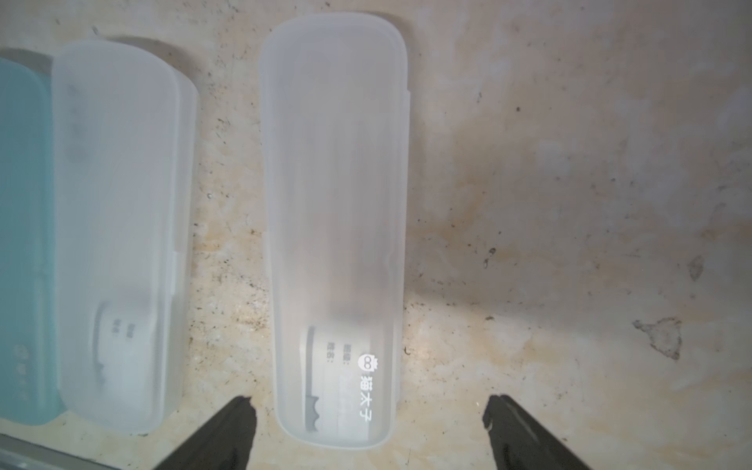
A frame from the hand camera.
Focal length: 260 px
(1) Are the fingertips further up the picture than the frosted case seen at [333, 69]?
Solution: No.
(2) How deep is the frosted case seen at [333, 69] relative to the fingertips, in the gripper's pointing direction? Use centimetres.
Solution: 9.9 cm along the approach axis.
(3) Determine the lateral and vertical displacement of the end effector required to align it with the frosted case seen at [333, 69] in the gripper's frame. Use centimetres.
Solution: Go 2.2 cm left and 10.4 cm up.
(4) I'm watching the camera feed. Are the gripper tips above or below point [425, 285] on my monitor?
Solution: The gripper tips appear below point [425, 285] in the picture.
